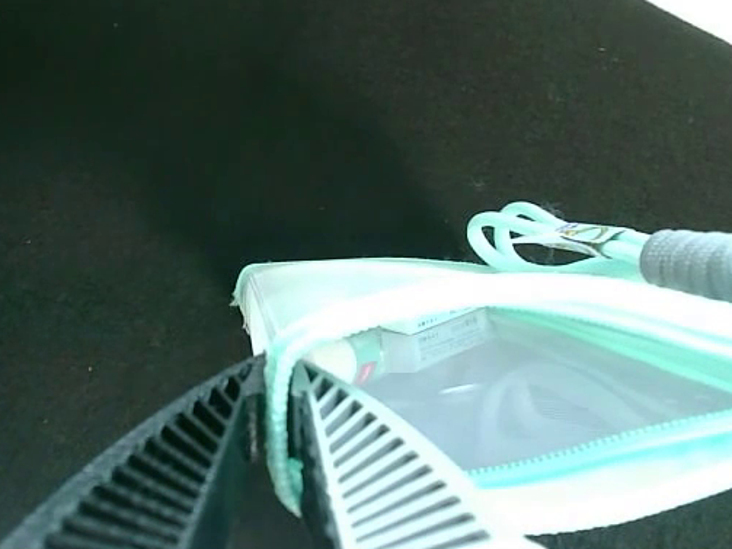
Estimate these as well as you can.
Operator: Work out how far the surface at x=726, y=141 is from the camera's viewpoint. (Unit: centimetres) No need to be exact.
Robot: 31 centimetres
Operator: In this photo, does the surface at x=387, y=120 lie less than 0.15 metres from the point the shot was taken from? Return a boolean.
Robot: False
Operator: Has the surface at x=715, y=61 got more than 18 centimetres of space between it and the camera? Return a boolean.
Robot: True
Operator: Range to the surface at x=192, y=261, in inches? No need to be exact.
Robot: 11 inches
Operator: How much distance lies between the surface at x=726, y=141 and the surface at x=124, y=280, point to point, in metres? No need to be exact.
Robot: 0.27 metres
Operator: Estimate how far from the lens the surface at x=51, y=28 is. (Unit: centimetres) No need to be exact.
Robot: 27 centimetres
